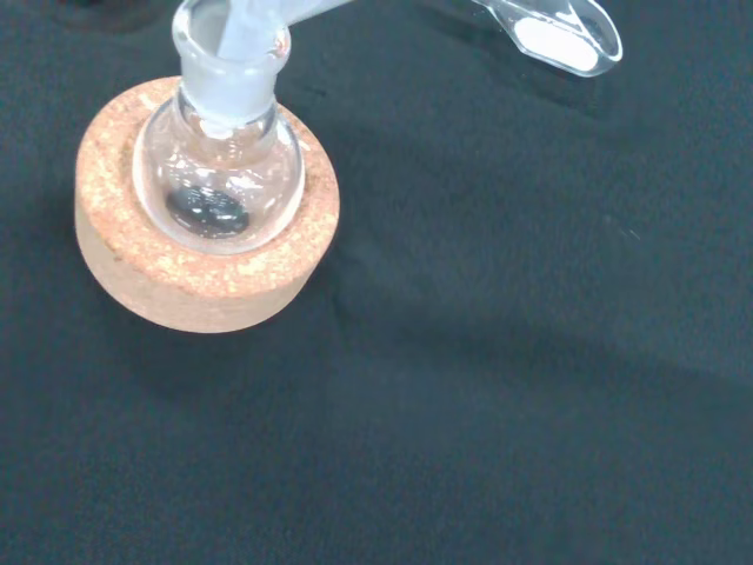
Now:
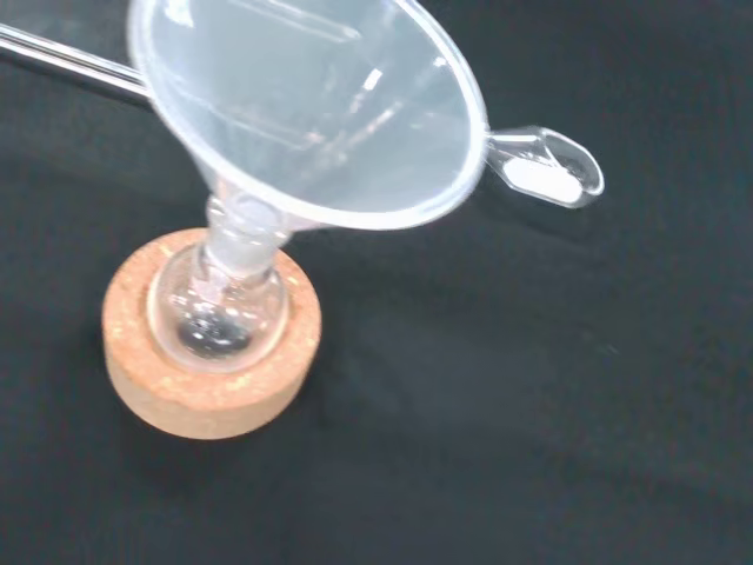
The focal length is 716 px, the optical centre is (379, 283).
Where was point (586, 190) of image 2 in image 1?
[605, 55]
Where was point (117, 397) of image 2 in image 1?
[94, 282]
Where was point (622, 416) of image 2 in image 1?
[646, 303]
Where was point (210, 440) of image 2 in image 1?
[211, 334]
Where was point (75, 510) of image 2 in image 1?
[56, 418]
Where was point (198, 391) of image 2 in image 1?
[204, 274]
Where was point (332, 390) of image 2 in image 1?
[345, 276]
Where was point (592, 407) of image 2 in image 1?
[616, 295]
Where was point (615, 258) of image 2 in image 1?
[631, 135]
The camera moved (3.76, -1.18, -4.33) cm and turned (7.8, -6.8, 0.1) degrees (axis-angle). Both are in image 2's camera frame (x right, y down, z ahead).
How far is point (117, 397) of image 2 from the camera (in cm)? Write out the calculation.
Same point in image 1: (94, 282)
Lens distortion: small
With the camera's turn undone = (94, 282) rotated by (-7.8, 6.8, -0.1) degrees = (187, 379)
Disparity in x = 187 - 117 = 70 px
Pixels from centre = 187 - 379 = -192 px
Depth = (focal length * move right - pixels from centre * move ahead) / disparity = (716 * 3.76 - (-192) * (-4.33)) / 70 = (2692.16 - 831.36) / 70 = 1860.8 / 70 = 26.6 cm
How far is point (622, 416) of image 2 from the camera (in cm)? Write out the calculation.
Same point in image 1: (646, 303)
Lens distortion: small
With the camera's turn undone = (646, 303) rotated by (-7.8, 6.8, -0.1) degrees = (753, 405)
Disparity in x = 753 - 622 = 131 px
Pixels from centre = 753 - 379 = 374 px
Depth = (focal length * move right - pixels from centre * move ahead) / disparity = (716 * 3.76 - 374 * (-4.33)) / 131 = (2692.16 - (-1619.42)) / 131 = 4311.58 / 131 = 32.9 cm
